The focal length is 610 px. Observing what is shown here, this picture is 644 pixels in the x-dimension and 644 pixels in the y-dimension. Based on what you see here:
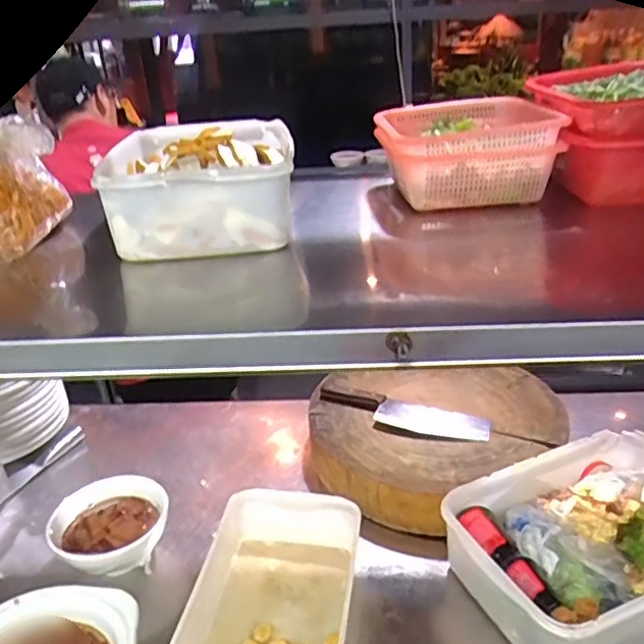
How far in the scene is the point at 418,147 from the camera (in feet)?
2.316

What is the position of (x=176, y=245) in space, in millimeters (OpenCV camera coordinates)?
(-152, -80, 642)

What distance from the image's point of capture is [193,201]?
2.021 feet

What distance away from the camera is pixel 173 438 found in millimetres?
1277

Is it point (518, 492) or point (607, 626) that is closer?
point (607, 626)

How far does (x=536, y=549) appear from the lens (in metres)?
0.811

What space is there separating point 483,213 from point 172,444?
32.00 inches

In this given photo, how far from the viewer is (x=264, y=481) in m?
1.121

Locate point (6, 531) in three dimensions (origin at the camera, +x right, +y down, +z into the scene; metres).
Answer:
(-0.551, 0.366, 1.071)

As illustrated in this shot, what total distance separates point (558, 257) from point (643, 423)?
67.7cm

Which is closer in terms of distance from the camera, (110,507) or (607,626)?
(607,626)

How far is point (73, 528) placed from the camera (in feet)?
3.078

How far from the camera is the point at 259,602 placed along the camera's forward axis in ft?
2.888

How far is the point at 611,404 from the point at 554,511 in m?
0.389

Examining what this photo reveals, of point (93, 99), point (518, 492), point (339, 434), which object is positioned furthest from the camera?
point (93, 99)

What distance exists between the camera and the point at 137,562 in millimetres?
922

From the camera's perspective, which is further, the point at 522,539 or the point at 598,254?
the point at 522,539

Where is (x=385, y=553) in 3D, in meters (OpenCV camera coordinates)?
(0.099, 0.359, 0.950)

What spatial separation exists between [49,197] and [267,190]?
0.971ft

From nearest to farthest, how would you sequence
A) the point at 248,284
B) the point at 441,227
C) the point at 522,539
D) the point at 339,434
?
1. the point at 248,284
2. the point at 441,227
3. the point at 522,539
4. the point at 339,434

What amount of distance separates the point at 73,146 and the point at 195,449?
41.89 inches

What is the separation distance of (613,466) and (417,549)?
0.355m

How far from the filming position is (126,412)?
1.337 meters
